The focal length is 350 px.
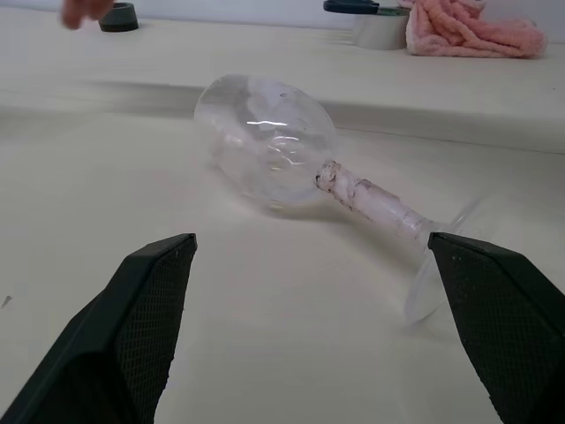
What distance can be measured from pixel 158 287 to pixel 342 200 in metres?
0.14

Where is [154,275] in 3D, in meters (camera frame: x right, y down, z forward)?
(-0.025, 0.013, 0.072)

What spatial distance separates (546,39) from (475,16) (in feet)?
0.32

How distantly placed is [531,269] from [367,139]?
243 millimetres

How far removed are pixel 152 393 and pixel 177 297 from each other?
0.073 ft

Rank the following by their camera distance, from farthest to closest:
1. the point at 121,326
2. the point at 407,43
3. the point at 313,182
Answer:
1. the point at 407,43
2. the point at 313,182
3. the point at 121,326

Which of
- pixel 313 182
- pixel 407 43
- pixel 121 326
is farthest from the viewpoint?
pixel 407 43

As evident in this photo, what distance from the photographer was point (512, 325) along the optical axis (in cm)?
6.7

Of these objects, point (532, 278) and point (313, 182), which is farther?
point (313, 182)

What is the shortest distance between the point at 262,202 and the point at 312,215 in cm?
3.4

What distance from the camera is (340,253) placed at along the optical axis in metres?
0.20

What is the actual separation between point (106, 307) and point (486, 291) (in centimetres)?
7.7

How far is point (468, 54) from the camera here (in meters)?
0.48

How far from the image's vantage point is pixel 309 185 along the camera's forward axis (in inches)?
8.33

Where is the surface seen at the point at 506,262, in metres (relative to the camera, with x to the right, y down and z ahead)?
(0.048, 0.011, 0.073)

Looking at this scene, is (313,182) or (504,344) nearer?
(504,344)

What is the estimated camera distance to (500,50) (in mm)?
473

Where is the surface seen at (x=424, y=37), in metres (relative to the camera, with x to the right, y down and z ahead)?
(0.202, -0.239, 0.474)

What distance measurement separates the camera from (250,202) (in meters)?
0.23

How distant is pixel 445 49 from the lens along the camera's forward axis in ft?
1.57

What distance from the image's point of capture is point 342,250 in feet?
0.65

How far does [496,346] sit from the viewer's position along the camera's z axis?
0.07 m
